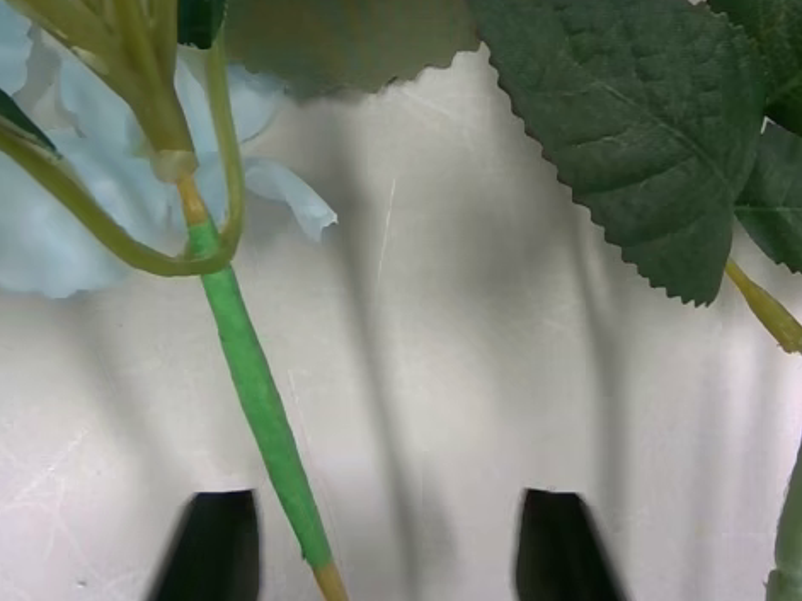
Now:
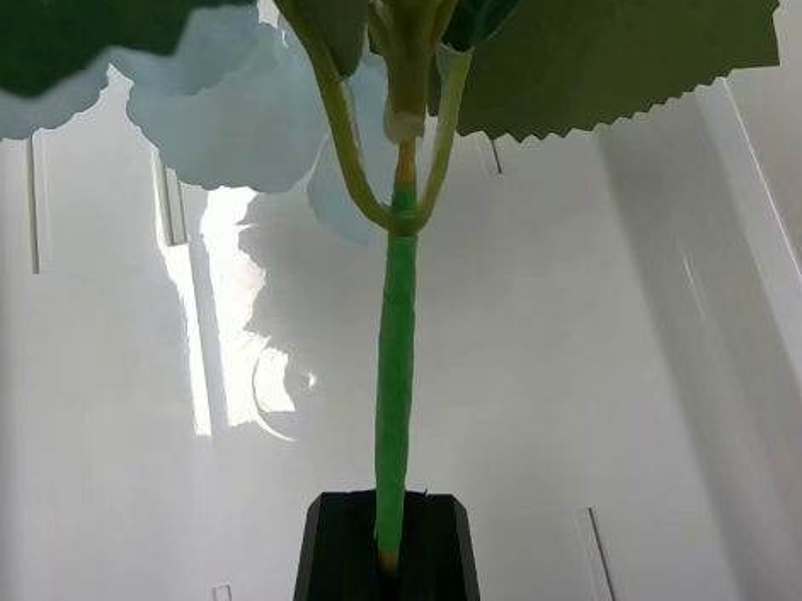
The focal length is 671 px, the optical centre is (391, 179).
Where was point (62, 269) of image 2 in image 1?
out of view
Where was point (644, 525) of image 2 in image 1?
out of view
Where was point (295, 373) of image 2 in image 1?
out of view
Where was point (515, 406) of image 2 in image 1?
out of view
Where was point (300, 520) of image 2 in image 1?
out of view
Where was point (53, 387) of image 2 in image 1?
out of view
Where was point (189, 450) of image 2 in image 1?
out of view
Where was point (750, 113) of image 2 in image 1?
out of view
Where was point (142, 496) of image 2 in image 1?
out of view
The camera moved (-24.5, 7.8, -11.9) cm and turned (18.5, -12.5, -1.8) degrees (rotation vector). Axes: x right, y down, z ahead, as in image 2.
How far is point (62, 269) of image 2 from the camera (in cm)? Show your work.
Same point in image 1: out of view, so can't triangulate
Estimated depth ~ 22.2 cm
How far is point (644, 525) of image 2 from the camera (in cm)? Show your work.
Same point in image 1: out of view, so can't triangulate
Estimated depth ~ 19.0 cm
